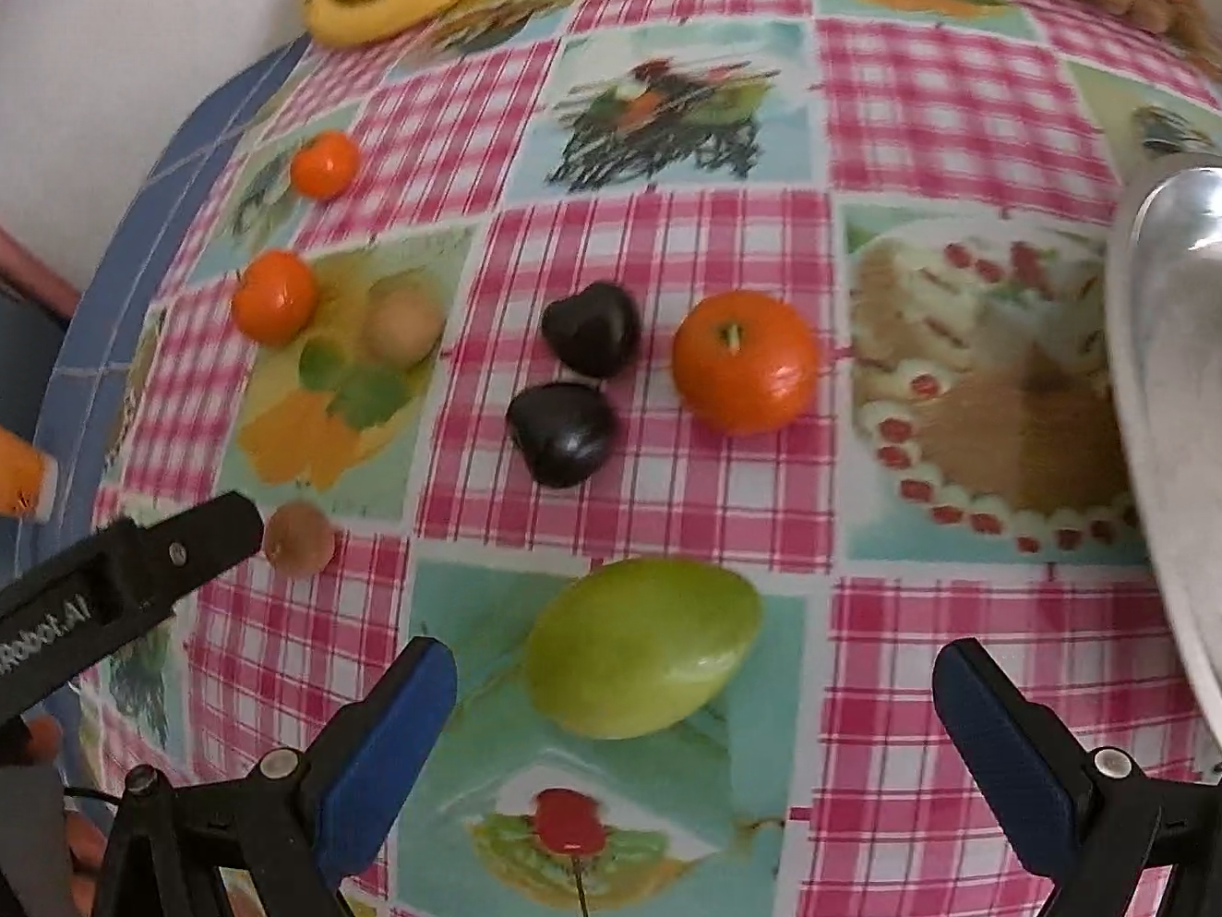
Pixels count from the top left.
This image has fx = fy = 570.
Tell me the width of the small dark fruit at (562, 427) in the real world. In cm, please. 2.6 cm.
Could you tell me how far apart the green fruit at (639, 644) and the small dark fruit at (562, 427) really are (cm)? 5.6 cm.
